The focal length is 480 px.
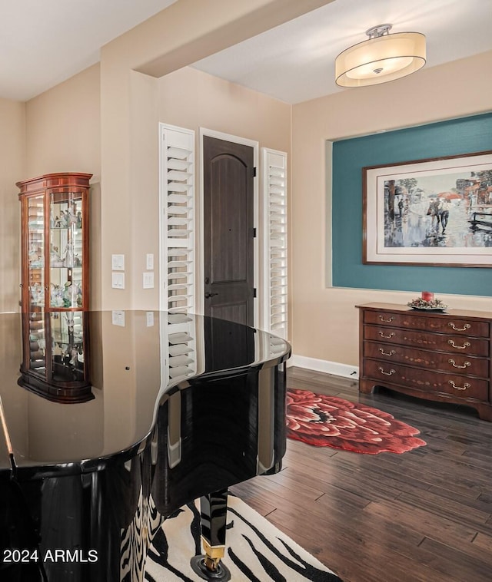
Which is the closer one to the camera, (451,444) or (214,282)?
(451,444)

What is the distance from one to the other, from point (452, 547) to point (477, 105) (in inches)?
132

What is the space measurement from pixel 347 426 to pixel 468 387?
105 cm

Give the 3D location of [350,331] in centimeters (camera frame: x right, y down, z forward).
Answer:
(107, 41, 488)

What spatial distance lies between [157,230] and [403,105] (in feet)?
8.26

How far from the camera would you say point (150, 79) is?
11.7 feet

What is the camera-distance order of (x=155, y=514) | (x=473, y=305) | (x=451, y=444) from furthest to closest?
(x=473, y=305) > (x=451, y=444) > (x=155, y=514)

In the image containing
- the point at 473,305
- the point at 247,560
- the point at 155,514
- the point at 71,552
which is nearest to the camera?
the point at 71,552

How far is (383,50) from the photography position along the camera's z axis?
125 inches

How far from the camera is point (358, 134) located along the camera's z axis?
4715 mm

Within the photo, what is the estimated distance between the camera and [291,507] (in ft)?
7.91

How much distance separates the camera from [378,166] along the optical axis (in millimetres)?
4699

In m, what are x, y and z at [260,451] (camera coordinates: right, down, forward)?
(0.05, 0.55, 1.63)

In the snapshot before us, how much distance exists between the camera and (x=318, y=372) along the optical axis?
5086mm

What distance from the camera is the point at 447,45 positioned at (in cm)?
372

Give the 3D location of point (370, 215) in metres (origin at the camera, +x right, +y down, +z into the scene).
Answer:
(1.25, -0.76, 4.79)

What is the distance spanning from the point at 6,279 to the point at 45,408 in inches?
166

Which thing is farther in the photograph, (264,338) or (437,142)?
(437,142)

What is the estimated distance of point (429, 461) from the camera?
2.95m

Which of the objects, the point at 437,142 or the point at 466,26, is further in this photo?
the point at 437,142

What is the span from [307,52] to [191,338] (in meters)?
2.74

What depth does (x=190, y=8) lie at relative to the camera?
295 centimetres

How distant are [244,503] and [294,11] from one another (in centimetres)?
262
